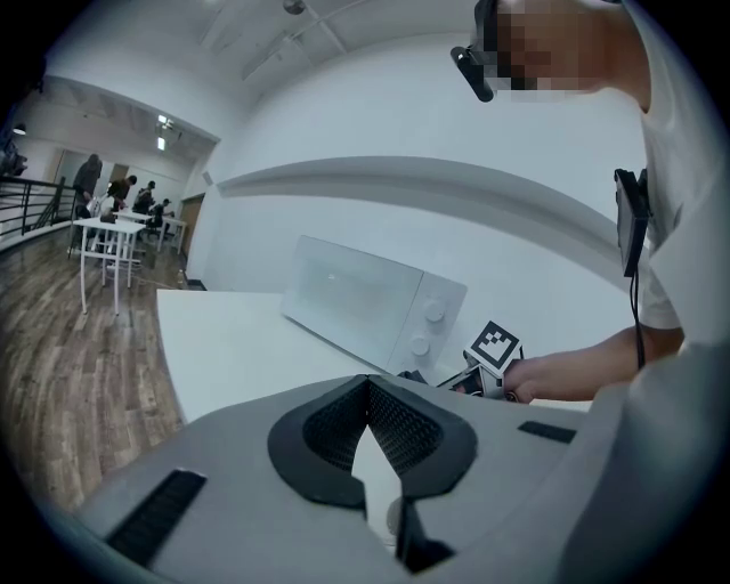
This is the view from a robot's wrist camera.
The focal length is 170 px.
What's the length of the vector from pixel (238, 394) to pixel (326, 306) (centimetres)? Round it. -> 28 cm
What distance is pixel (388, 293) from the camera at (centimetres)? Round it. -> 38 cm
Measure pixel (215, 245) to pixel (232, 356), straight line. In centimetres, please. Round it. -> 256 cm
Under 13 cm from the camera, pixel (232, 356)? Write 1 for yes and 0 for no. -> 0
